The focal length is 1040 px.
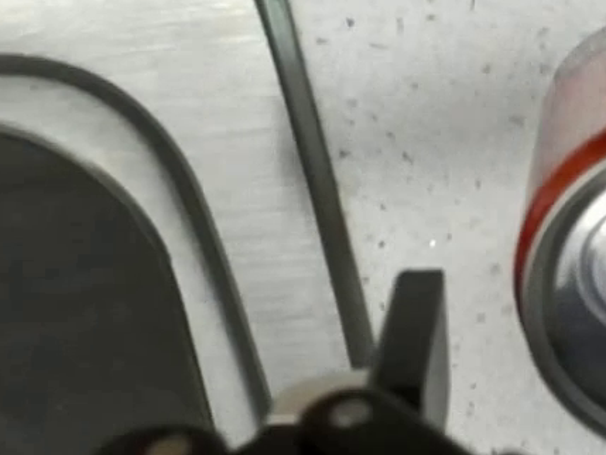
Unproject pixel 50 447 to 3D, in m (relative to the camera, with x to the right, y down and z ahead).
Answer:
(-0.071, 0.064, 0.327)

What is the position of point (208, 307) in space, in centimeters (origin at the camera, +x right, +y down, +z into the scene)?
(-2.4, 2.1, 28.6)

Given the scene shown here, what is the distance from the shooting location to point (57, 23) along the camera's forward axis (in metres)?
0.262

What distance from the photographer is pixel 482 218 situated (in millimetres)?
262

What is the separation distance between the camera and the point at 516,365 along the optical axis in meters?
0.275

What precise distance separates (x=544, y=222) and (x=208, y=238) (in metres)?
0.130

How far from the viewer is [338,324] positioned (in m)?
0.277

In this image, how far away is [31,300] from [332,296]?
0.283 feet

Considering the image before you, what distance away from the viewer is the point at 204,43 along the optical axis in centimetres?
25.6

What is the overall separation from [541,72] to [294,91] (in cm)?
6.0

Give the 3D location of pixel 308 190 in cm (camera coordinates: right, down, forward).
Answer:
(0.2, -0.9, 26.5)

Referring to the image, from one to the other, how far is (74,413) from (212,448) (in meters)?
0.213

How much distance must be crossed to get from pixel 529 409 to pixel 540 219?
0.130m

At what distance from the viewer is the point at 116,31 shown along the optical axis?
0.853 feet

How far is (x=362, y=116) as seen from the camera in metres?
0.260

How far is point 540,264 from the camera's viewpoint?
16.3 centimetres

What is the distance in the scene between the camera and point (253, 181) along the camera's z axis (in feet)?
0.877
